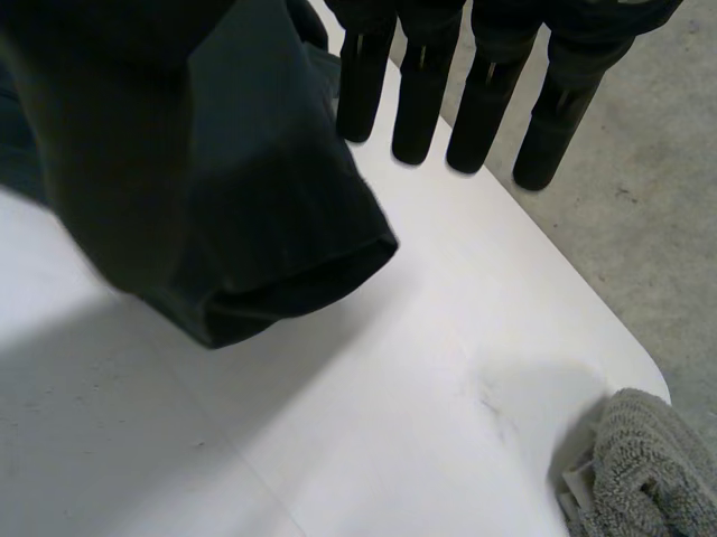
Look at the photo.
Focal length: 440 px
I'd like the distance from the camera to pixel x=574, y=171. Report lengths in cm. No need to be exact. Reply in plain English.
Relative to the camera, pixel x=574, y=171 sits at a depth of 57 centimeters.
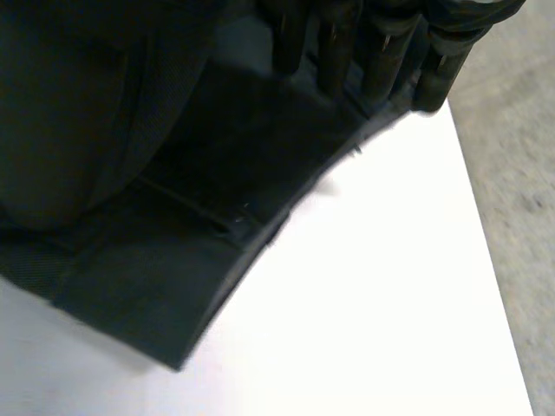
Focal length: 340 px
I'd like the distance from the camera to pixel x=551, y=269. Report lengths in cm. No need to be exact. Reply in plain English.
Relative to the camera, pixel x=551, y=269 sits at a depth of 47 centimeters.
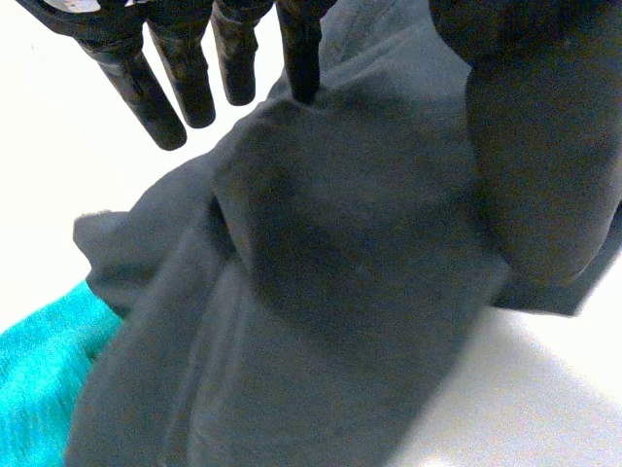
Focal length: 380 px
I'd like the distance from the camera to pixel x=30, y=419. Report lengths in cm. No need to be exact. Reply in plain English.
Relative to the camera, pixel x=30, y=419 sits at a depth of 22 centimeters.
